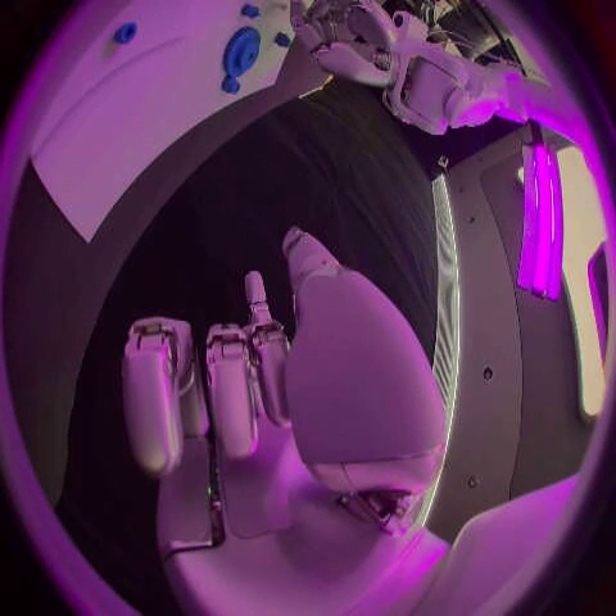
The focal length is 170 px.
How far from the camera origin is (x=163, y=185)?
0.18 meters
